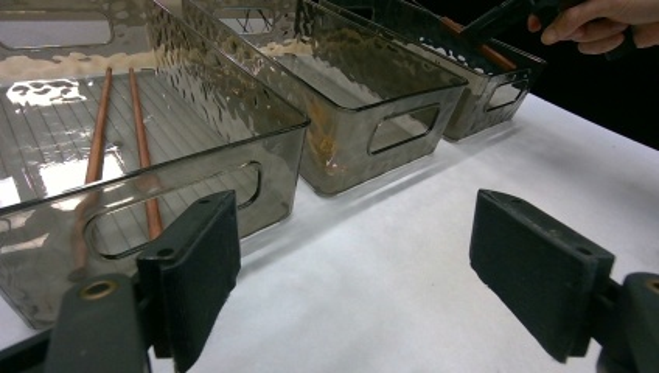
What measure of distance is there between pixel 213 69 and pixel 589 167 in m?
0.413

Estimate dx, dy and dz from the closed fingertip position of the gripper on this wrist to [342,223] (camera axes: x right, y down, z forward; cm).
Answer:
(0.0, 1.8, 12.9)

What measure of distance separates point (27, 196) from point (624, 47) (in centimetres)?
50.6

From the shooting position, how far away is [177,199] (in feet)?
0.740

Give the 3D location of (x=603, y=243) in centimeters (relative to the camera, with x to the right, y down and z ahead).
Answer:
(23.1, 4.7, 28.1)

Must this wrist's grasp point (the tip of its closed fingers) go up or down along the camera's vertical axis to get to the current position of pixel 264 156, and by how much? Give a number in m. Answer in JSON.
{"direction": "up", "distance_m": 0.024}

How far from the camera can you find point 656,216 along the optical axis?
32.7 cm

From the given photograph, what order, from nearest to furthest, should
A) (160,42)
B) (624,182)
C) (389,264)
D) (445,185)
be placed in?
(389,264) → (445,185) → (160,42) → (624,182)

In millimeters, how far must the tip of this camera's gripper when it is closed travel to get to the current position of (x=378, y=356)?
101

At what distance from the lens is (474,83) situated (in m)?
0.323

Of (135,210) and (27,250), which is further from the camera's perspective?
(135,210)

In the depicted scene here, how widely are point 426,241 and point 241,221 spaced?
131 mm

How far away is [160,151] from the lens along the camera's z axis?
26.2 cm

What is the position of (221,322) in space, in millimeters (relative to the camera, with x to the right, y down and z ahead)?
(-55, 70, 173)

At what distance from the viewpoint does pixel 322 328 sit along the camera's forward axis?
0.180 m

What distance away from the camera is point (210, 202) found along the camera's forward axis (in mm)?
88

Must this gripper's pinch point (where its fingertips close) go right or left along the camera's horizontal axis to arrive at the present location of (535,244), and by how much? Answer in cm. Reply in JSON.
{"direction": "right", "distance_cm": 3.6}

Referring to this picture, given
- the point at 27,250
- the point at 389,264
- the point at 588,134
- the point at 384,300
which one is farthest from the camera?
the point at 588,134

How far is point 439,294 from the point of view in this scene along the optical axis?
0.210 meters

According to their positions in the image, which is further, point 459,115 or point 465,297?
point 459,115

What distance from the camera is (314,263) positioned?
0.694 ft

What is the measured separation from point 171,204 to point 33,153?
0.113 metres

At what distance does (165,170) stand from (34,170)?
0.153m

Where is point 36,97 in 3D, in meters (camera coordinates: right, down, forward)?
(-0.252, -0.077, 0.288)

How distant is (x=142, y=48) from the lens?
0.346 metres

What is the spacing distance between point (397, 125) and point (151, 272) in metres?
0.332

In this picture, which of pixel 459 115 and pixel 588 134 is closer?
pixel 459 115
